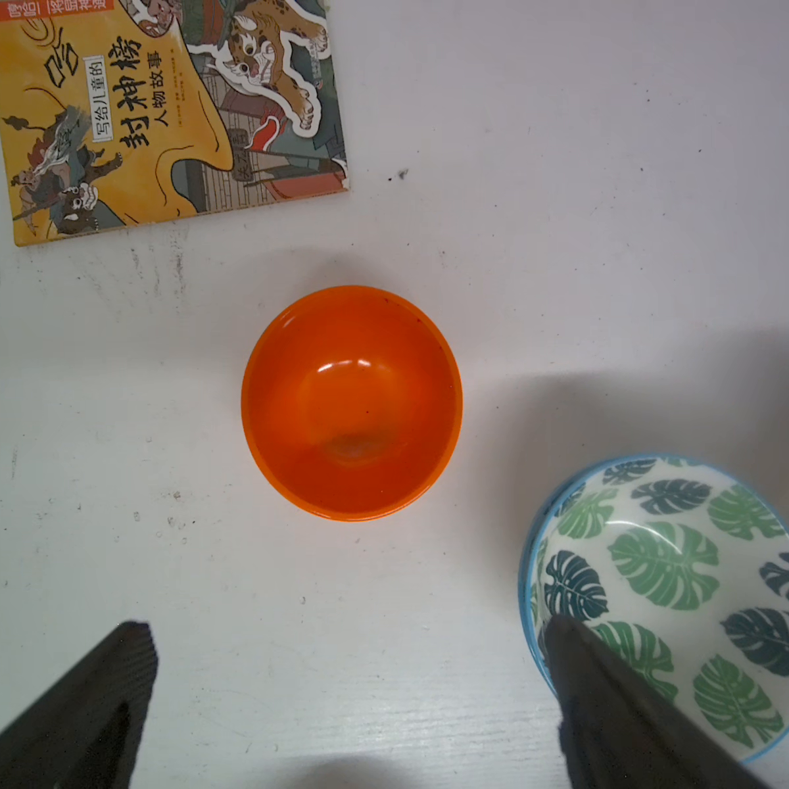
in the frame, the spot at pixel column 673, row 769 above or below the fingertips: below
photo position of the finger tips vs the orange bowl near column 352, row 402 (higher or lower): lower
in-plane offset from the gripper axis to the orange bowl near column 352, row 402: right: 0.1 centimeters, down: 4.0 centimeters
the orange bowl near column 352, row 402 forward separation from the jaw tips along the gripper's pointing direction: 17.4 centimeters
